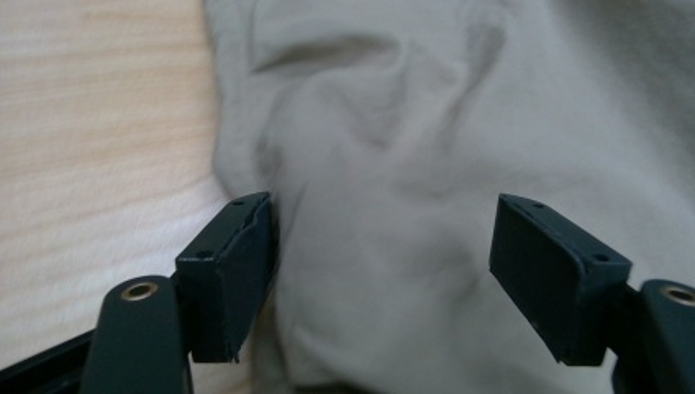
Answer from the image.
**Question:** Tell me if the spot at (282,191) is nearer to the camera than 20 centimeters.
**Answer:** yes

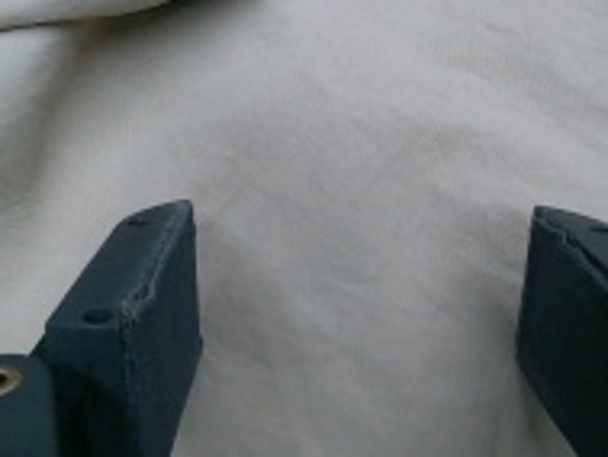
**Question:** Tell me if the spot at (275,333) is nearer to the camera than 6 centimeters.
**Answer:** no

